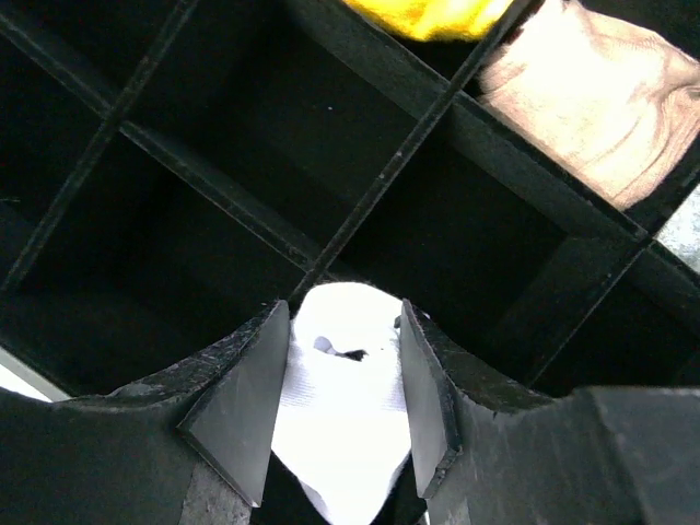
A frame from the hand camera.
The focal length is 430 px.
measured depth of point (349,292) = 0.150m
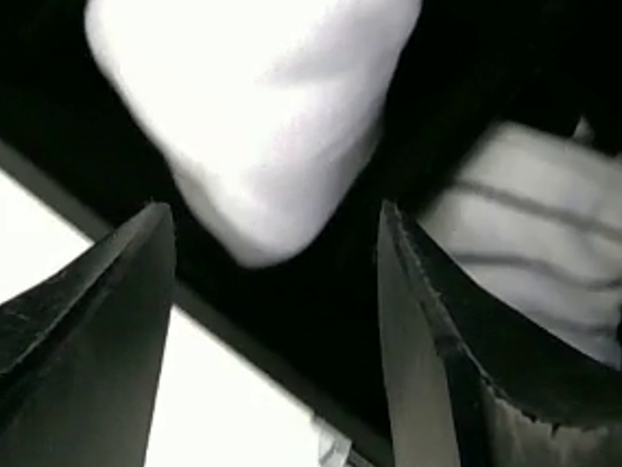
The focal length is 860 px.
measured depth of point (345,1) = 0.144m
